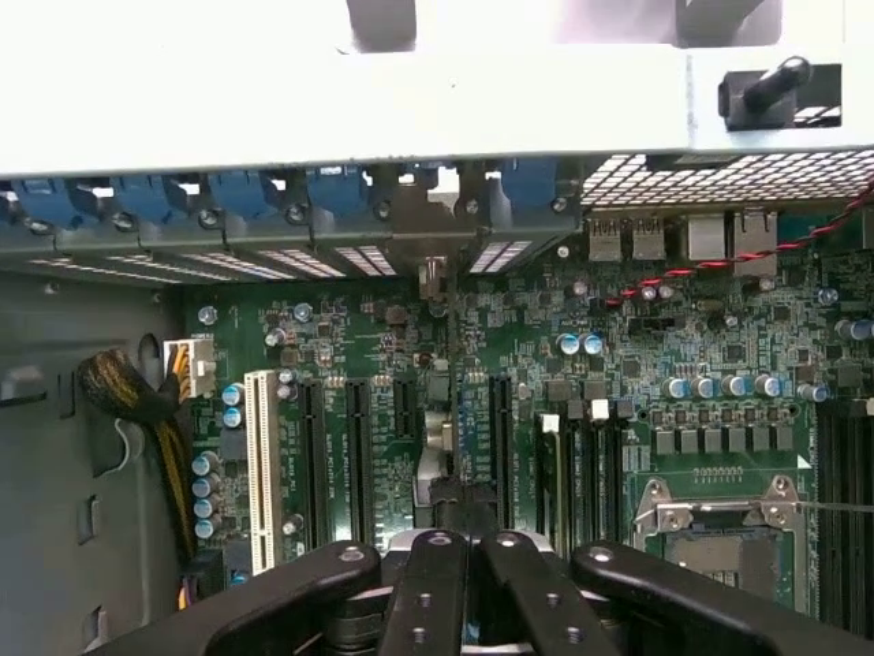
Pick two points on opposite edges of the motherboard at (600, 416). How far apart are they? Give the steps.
Real size ≈ 27.3 cm
Endpoints: (200, 398), (822, 427)
Size in pixels = √((822 − 200)² + (427 − 398)²) = 623 px
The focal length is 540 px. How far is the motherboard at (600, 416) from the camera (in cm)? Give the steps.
Depth = focal length × real size ÷ size in pixels = 540 × 27.3 ÷ 623 = 23.7 cm
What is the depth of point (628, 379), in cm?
23.3
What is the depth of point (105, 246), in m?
0.125
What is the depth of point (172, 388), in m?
0.190
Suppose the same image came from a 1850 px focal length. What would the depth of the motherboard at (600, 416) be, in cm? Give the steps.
Depth = focal length × real size ÷ size in pixels = 1850 × 27.3 ÷ 623 = 81.1 cm
